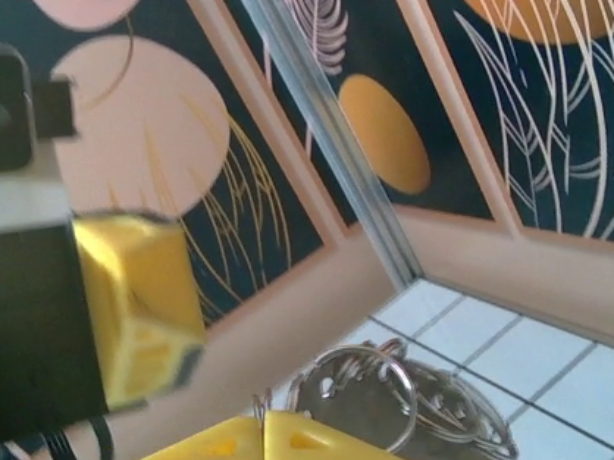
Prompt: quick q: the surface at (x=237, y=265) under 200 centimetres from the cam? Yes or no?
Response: Yes

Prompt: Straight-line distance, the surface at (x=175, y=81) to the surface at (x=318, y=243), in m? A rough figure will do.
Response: 0.31 metres

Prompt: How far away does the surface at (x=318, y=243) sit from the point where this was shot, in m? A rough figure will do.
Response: 0.88 metres

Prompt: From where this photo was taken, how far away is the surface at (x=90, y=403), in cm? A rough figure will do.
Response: 18 centimetres

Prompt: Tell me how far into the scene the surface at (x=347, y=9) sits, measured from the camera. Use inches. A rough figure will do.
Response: 26 inches

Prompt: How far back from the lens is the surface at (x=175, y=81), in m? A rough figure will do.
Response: 0.76 metres

